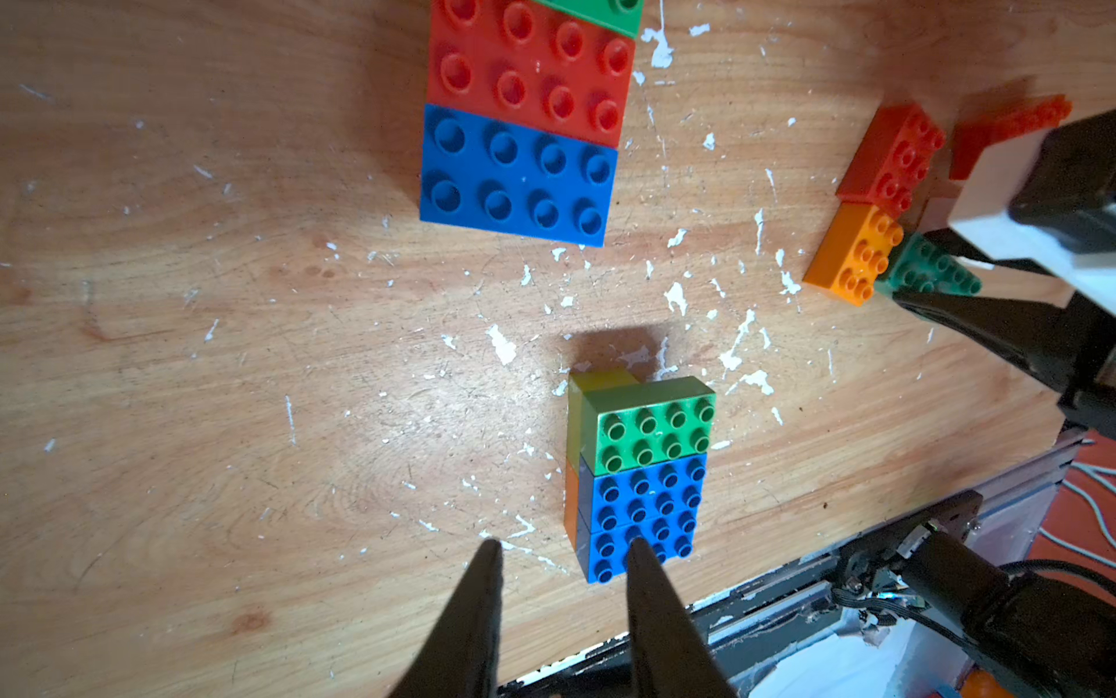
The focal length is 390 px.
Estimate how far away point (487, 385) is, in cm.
19.1
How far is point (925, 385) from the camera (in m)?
0.323
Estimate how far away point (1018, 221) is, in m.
0.145
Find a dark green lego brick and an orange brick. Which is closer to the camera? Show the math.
Dark green lego brick: pixel (645, 425), depth ≈ 18.0 cm
Orange brick: pixel (850, 260), depth ≈ 22.2 cm
Comparison: 18.0 < 22.2
Closer to the camera: dark green lego brick
